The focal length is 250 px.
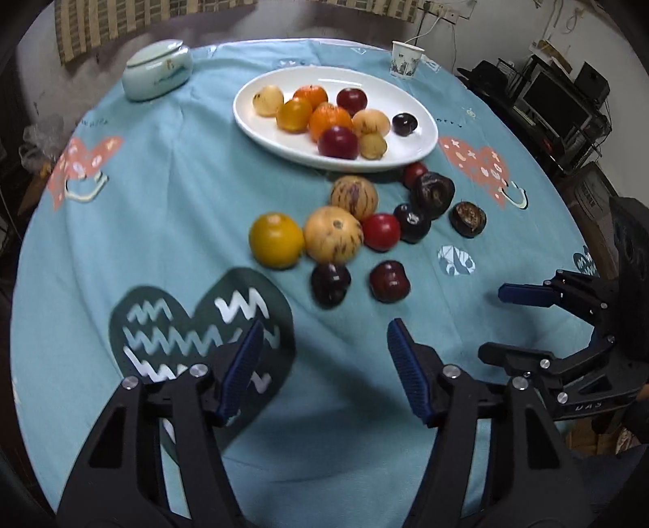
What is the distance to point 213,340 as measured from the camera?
15.0 centimetres

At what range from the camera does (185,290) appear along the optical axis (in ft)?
0.532

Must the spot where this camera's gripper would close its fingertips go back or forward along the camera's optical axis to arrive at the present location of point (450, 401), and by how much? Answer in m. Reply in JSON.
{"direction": "back", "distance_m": 0.069}

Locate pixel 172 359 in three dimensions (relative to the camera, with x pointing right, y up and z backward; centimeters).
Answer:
(-10.5, -7.0, -13.9)

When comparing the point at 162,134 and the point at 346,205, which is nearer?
the point at 346,205

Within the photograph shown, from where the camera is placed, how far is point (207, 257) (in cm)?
17.6

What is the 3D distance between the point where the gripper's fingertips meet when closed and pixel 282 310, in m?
0.039

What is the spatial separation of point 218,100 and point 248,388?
349 millimetres

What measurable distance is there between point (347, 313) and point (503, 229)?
23.5cm

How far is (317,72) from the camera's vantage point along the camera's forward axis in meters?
0.312

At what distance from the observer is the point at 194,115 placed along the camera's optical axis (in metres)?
0.256

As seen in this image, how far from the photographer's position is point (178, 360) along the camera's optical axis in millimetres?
139

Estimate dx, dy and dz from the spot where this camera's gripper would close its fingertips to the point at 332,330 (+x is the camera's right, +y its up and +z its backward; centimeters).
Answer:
(0.6, -1.5, -3.7)

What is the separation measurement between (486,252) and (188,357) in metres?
0.291

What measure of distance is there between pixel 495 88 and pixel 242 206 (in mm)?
1384

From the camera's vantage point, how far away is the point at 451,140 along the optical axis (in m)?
0.318

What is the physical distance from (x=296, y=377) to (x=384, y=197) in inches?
6.92

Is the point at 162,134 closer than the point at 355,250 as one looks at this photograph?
No

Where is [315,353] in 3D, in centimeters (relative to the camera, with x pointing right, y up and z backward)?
(-0.6, -6.3, -15.7)

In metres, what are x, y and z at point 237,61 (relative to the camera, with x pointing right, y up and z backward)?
(-0.166, 0.374, -0.345)

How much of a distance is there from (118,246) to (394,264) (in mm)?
234

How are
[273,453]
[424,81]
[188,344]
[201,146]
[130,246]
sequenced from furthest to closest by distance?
[424,81]
[201,146]
[130,246]
[188,344]
[273,453]

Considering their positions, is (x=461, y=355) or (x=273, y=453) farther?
(x=461, y=355)

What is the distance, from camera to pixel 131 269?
0.159m

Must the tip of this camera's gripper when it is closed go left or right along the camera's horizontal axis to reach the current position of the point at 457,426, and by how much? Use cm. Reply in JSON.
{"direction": "right", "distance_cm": 3.6}

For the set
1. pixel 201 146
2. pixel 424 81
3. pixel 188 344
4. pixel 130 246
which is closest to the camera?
pixel 188 344

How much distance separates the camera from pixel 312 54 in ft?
1.326
